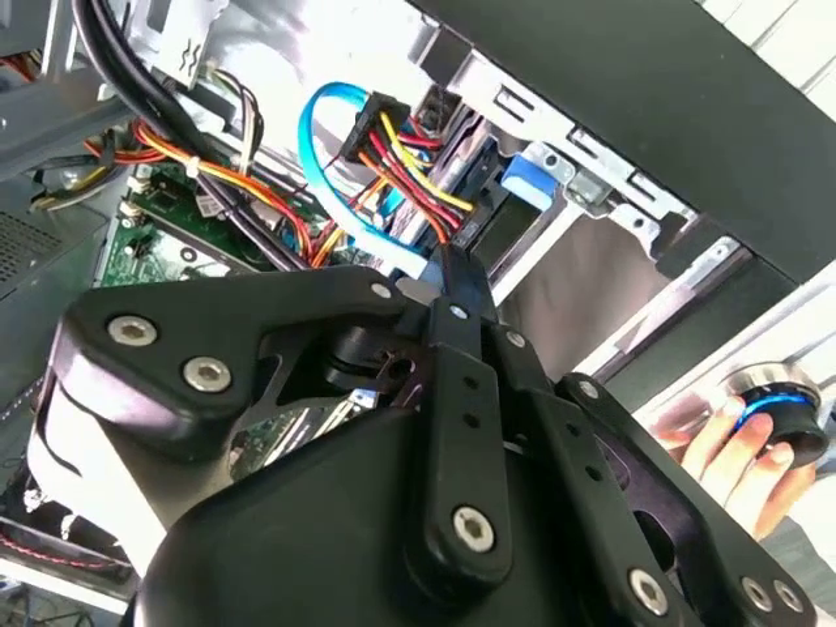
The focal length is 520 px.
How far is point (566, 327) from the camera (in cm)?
25.9
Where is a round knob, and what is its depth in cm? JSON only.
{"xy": [771, 405], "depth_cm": 36.7}
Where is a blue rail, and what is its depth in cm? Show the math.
Location: (529, 176)
Edges: (507, 168), (557, 200)
Apparent span = sqrt((557 - 507)^2 + (200 - 168)^2) = 59 px
True span ≈ 1.8 cm
Depth = focal length * true span / apparent span = 520 * 1.8 / 59 = 15.9 cm
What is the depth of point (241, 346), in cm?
8.2
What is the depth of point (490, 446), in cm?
8.1
